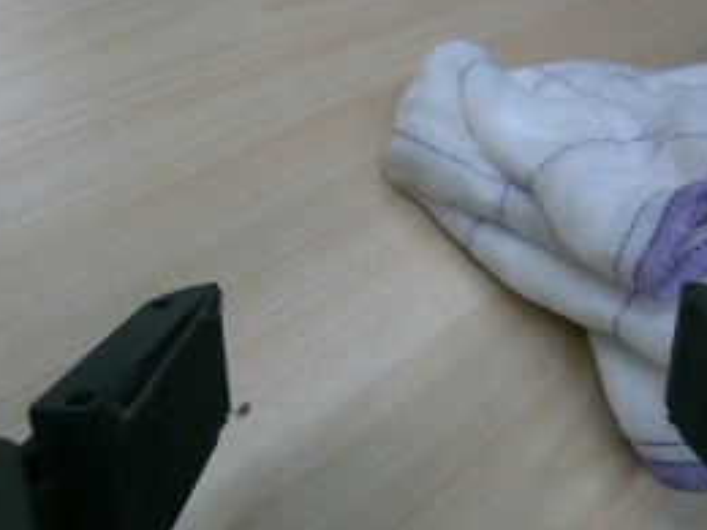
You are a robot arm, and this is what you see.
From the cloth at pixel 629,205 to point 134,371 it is 11.2 cm.
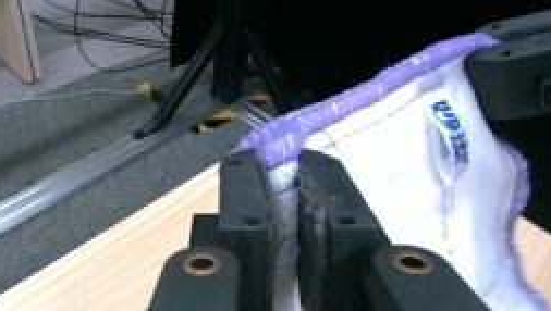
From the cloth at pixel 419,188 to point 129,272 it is 32.8 cm.
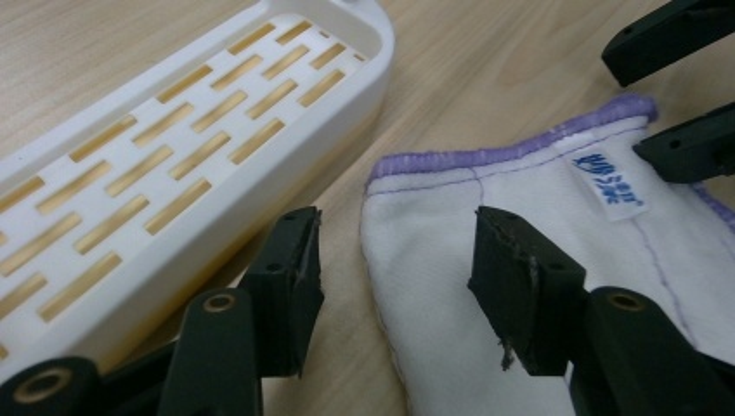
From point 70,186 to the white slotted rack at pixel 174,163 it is 2.9 cm.
